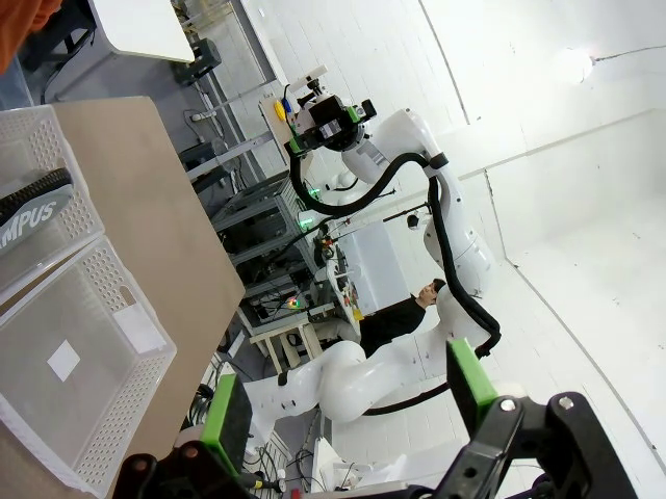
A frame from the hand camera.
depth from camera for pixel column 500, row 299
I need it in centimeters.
Approx. 370.0 centimeters.

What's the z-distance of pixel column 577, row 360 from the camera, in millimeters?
Approx. 2526 millimeters.

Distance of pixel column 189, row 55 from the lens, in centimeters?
Approx. 115.8 centimeters.

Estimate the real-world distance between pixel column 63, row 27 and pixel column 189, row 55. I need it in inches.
Approx. 29.1 inches.

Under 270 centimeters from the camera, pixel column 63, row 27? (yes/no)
Yes.

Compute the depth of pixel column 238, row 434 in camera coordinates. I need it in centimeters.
Approx. 12.1 centimeters.

